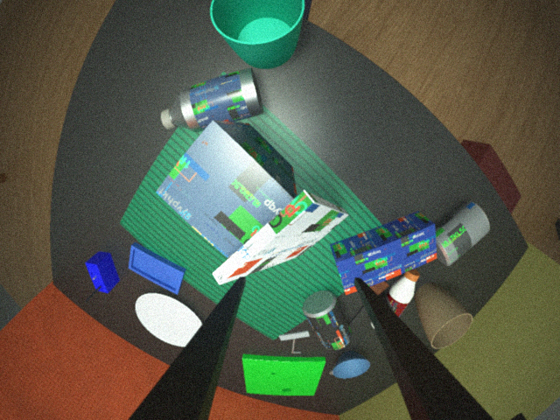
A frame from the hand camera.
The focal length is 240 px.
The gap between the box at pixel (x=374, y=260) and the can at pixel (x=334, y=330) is 2.9 cm.
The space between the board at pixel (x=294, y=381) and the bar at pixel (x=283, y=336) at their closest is 7.6 cm.
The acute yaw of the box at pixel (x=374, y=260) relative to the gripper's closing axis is 22°.
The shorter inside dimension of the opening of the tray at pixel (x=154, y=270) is 5.2 cm.
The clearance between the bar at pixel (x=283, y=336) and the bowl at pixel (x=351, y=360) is 10.6 cm.
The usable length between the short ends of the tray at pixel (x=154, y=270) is 10.9 cm.
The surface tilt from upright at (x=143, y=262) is 89°.
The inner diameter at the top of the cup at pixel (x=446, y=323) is 9.2 cm.
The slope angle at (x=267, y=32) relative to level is 0°.
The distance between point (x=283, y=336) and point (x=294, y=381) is 20.2 cm.
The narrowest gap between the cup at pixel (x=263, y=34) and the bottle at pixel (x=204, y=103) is 0.6 cm.
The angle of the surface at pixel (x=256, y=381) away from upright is 90°.
